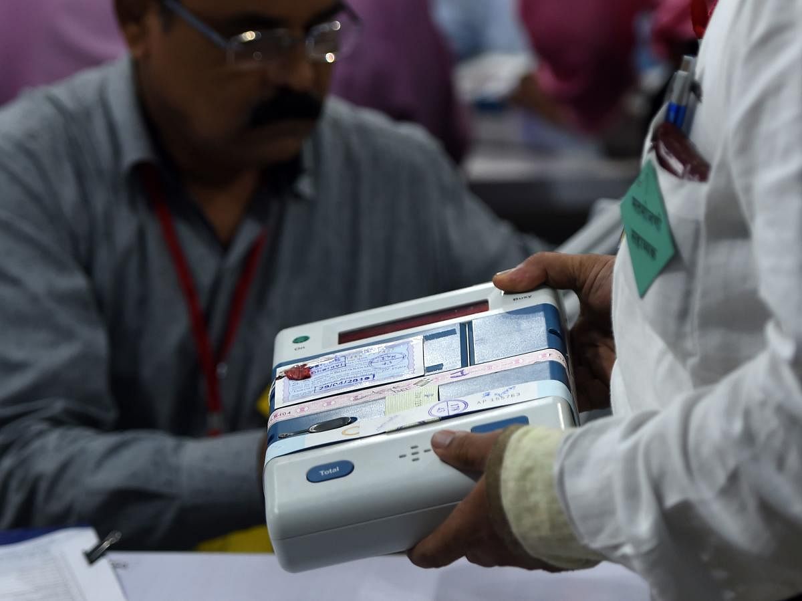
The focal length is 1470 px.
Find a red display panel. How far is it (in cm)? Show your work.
Location: (413, 323)
Opposite edges: (337, 339), (488, 305)
Span in the image = √((488 − 337)² + (339 − 305)²) = 155 px
Actual span ≈ 12.4 cm
Distance from the camera = focal length × actual span ÷ span in the image = 1470 × 12.4 ÷ 155 = 117.6 cm
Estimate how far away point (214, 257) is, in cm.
162.8
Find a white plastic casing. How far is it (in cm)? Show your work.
Location: (379, 462)
Opposite edges: (285, 568), (541, 289)
Span in the image = √((541 − 285)² + (568 − 289)²) = 379 px
Actual span ≈ 27.0 cm
Distance from the camera = focal length × actual span ÷ span in the image = 1470 × 27.0 ÷ 379 = 104.7 cm
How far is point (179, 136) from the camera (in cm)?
162.5
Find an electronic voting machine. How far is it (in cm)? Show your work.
Location: (396, 414)
Opposite edges: (266, 515), (557, 296)
Span in the image = √((557 − 266)² + (515 − 296)²) = 364 px
Actual span ≈ 26.7 cm
Distance from the camera = focal length × actual span ÷ span in the image = 1470 × 26.7 ÷ 364 = 107.8 cm
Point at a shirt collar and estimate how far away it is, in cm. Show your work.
Location: (144, 142)
Opposite edges: (108, 105), (313, 179)
Span in the image = √((313 − 108)² + (179 − 105)²) = 218 px
Actual span ≈ 24.2 cm
Distance from the camera = focal length × actual span ÷ span in the image = 1470 × 24.2 ÷ 218 = 163.2 cm
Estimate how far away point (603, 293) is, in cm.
115.7
